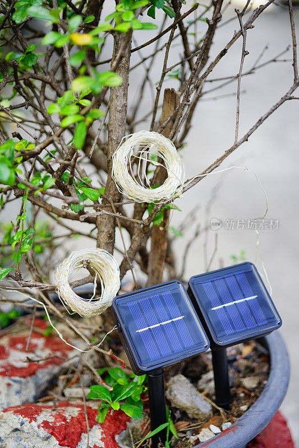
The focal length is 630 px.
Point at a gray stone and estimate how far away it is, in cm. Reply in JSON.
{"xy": [187, 397], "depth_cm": 78.4}
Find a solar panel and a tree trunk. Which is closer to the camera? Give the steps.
Solar panel: pixel (158, 326), depth ≈ 65.9 cm
Tree trunk: pixel (113, 142), depth ≈ 72.6 cm
Comparison: 65.9 < 72.6
Closer: solar panel
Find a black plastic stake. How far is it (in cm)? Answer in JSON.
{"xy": [221, 378], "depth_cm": 75.8}
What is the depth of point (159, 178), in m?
0.779
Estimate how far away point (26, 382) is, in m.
0.846
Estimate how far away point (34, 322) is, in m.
1.020
